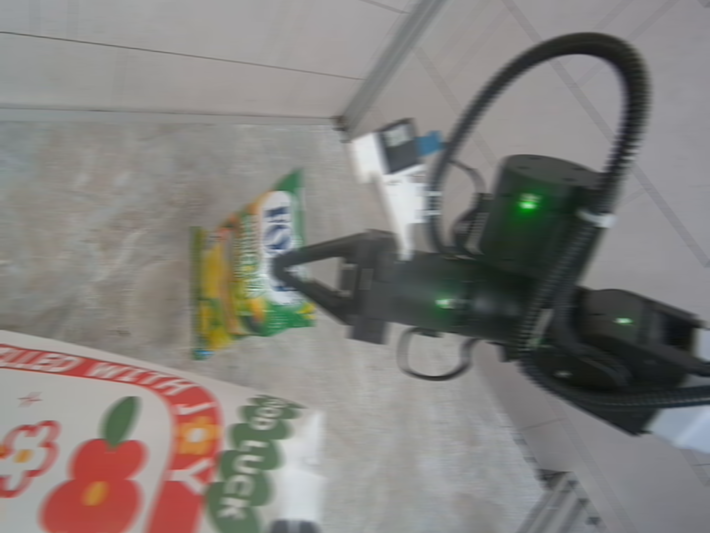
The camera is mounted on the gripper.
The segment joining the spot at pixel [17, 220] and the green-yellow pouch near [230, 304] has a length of 24 centimeters.
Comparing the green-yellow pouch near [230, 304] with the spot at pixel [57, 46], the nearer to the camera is the green-yellow pouch near [230, 304].
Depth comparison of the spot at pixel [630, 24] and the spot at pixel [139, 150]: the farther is the spot at pixel [630, 24].
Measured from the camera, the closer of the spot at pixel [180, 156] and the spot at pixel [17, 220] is the spot at pixel [17, 220].
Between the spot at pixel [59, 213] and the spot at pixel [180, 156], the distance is 19 centimeters.
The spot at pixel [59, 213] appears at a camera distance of 41 centimeters.
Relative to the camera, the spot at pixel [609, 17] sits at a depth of 62 centimeters.
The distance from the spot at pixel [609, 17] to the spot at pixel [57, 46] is 69 centimeters.
